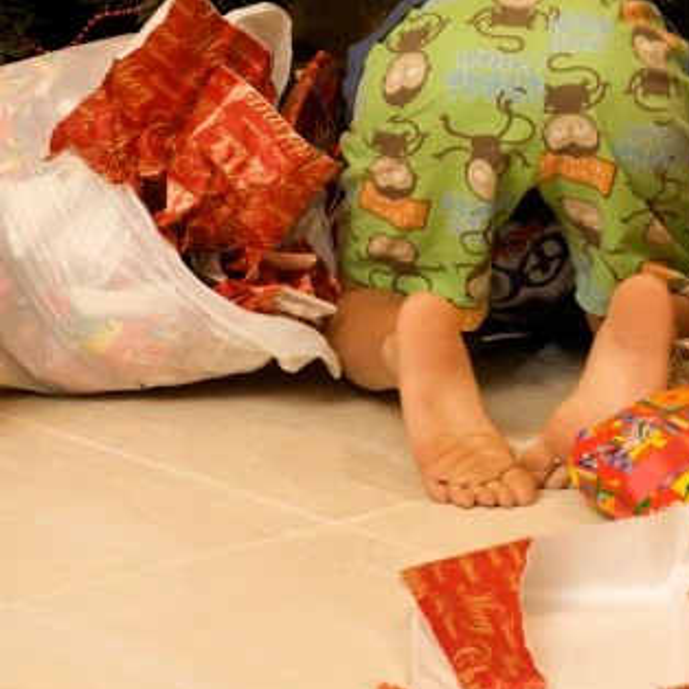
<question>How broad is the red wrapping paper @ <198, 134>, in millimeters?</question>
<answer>164 millimeters</answer>
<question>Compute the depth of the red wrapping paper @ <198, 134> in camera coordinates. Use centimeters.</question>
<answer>I'd estimate 203.1 centimeters.</answer>
